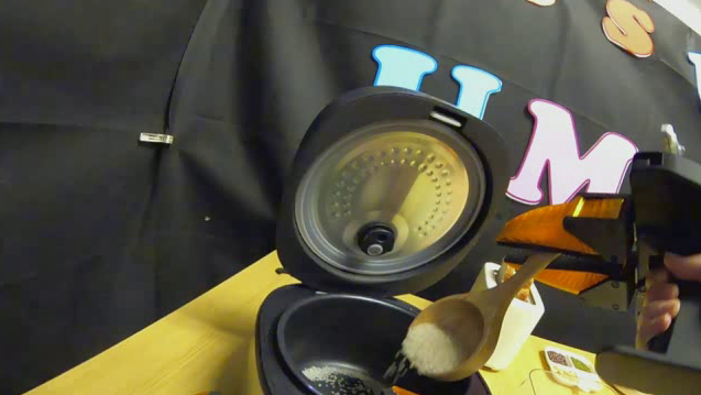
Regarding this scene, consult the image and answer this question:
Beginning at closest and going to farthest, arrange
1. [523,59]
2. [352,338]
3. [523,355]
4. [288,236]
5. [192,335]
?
[288,236]
[352,338]
[192,335]
[523,355]
[523,59]

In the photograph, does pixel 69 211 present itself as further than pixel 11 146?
Yes

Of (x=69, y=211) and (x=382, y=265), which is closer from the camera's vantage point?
(x=382, y=265)

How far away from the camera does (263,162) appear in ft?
2.920

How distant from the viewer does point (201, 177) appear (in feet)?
2.911

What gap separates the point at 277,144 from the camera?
0.876 meters

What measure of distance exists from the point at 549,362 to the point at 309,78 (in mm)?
959

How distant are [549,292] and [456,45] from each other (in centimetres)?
77.6

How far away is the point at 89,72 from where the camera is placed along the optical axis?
544 mm

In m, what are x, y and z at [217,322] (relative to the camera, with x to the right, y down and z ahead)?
(-0.205, 0.220, 0.485)

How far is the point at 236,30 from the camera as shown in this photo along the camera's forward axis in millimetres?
853

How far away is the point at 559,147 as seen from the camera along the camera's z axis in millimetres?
797

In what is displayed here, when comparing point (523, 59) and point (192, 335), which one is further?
point (523, 59)

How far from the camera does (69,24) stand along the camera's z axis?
0.441 meters

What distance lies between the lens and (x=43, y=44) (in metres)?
0.403

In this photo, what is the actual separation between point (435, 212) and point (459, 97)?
56.9 centimetres

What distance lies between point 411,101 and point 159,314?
0.975 metres

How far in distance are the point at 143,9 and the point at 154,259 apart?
774mm

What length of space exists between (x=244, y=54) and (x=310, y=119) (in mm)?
292

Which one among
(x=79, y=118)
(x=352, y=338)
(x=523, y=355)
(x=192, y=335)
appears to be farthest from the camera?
(x=523, y=355)

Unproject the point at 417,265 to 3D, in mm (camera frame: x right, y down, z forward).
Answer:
(83, 92, 414)

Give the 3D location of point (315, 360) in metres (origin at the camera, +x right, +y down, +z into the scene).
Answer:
(-0.038, 0.222, 0.381)

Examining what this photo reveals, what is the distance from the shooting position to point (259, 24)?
2.769ft
